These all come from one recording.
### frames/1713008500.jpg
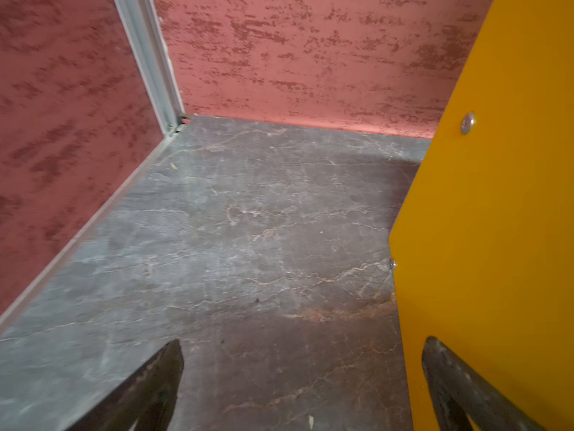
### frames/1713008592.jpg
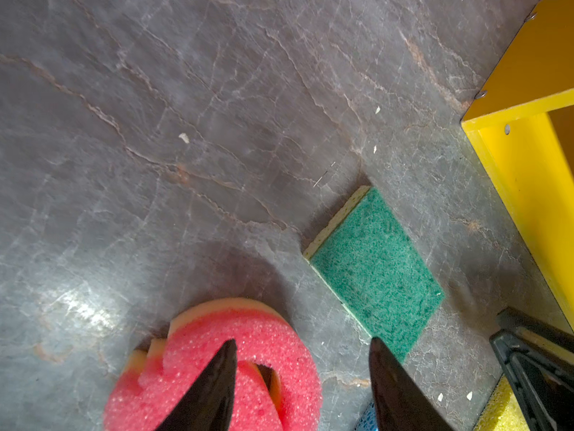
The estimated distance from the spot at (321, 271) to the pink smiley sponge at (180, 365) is 8.8 centimetres.
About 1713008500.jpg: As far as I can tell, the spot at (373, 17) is 32.1 centimetres from the camera.
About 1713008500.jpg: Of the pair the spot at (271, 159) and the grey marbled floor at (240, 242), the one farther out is the spot at (271, 159).
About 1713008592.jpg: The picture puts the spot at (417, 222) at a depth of 20.9 centimetres.
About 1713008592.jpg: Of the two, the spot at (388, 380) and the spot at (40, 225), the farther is the spot at (40, 225).
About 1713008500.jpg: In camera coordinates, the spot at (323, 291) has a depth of 21.4 centimetres.
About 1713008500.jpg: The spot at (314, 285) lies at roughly 21.8 centimetres from the camera.
